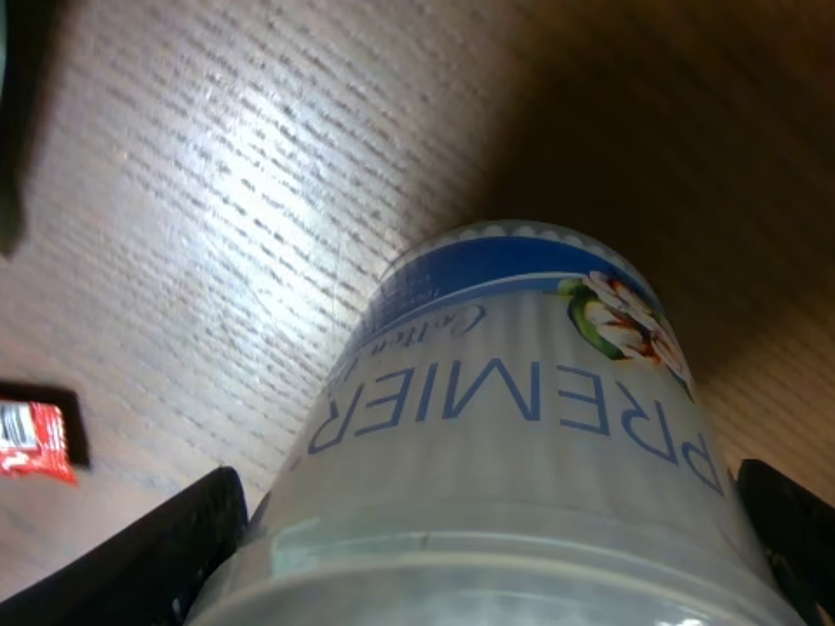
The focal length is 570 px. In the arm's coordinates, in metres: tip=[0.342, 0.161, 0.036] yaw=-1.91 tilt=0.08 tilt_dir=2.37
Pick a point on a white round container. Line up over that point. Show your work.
White round container: pixel (505, 433)
Spot straight below the gripper: (489, 357)
Gap right in the image ≈ 0.004 m
Gap up in the image ≈ 0.034 m (as if seen from straight overhead; perspective puts the point's pixel below the landing spot)
Image right, in the arm's axes = (cos(yaw), sin(yaw)) = (cos(-1.91), sin(-1.91)) = (-0.333, -0.943)
Image up, in the arm's axes = (-sin(yaw), cos(yaw)) = (0.943, -0.333)
Move = gap right × image right + gap up × image up = 0.004 × (-0.333, -0.943) + 0.034 × (0.943, -0.333) = (0.031, -0.015) m
New position = tip + move = (0.342, 0.161) + (0.031, -0.015) = (0.373, 0.146) m
Length of the move = √(0.031² + (-0.015)²) = 0.034 m
Lined up to begin with (within 0.02 m)? 0.034 ≥ 0.02, so no
